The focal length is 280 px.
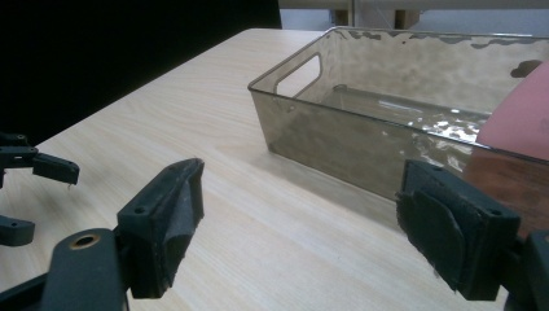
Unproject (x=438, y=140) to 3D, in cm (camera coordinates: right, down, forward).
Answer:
(9.4, -0.8, 16.1)

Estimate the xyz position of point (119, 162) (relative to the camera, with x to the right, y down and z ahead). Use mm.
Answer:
(-192, 9, 349)

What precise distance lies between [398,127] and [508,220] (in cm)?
11.7

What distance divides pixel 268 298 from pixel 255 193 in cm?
9.7

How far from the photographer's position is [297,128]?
24.4 cm

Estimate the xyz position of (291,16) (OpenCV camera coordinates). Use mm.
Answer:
(177, -1378, 2781)

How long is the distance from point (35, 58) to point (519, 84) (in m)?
0.957

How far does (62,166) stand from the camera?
28.2cm

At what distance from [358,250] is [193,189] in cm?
15.1

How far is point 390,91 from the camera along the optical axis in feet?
1.087

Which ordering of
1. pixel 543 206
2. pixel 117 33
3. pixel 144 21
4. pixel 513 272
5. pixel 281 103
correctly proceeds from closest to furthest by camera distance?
pixel 513 272 < pixel 543 206 < pixel 281 103 < pixel 117 33 < pixel 144 21

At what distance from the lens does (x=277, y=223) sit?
0.232 metres

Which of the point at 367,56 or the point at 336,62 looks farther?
the point at 336,62

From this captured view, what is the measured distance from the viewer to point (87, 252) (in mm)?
58

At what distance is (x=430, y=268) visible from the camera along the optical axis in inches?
7.14

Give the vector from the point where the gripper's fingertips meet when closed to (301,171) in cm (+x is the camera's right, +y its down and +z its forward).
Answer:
(1.7, 0.9, 15.9)

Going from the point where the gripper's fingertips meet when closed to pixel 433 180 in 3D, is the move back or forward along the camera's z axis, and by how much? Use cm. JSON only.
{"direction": "back", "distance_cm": 3.1}

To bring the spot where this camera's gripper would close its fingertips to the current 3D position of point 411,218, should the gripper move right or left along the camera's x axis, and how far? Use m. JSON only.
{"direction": "right", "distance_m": 0.036}

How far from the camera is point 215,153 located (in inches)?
12.67

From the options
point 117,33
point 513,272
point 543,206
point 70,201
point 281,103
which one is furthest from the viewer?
point 117,33

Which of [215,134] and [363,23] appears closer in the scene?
[215,134]

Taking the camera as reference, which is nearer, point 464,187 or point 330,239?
point 464,187

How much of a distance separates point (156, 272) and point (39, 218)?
0.324 m

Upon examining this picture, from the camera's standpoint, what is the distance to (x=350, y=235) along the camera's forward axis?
211 millimetres

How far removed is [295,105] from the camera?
22.3cm

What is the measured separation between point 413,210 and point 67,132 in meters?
0.514

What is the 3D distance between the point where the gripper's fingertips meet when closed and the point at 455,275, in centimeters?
6.1
